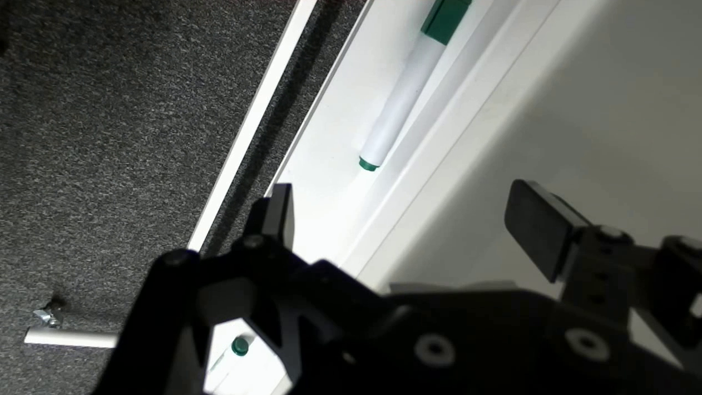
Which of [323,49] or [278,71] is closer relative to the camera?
[278,71]

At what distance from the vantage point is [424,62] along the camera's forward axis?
0.779 feet

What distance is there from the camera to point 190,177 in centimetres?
97.3

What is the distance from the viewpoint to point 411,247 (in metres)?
0.645

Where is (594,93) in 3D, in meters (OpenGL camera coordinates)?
(0.293, 0.126, -0.462)

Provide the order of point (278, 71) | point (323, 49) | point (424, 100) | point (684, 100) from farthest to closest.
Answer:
point (323, 49) > point (278, 71) > point (684, 100) > point (424, 100)

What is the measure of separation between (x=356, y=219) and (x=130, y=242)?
95.9 cm

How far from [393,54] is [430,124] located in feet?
0.167

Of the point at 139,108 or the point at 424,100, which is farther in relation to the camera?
the point at 139,108

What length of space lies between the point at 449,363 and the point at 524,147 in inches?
20.08

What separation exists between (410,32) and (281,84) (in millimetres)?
725

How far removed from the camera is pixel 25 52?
725 mm

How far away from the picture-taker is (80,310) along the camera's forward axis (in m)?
1.116

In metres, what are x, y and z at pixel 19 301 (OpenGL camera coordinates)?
(-0.914, -0.287, -1.039)

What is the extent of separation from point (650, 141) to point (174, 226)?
103.3 centimetres

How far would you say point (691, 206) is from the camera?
399 millimetres

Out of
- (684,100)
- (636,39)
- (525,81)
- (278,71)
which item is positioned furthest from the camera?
(278,71)

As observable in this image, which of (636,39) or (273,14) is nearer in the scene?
(636,39)

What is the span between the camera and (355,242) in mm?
289

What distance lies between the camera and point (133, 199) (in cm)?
96.2

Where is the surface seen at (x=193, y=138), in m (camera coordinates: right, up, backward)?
(-0.380, 0.143, -0.915)

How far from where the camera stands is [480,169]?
0.567 metres

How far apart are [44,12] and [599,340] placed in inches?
37.54
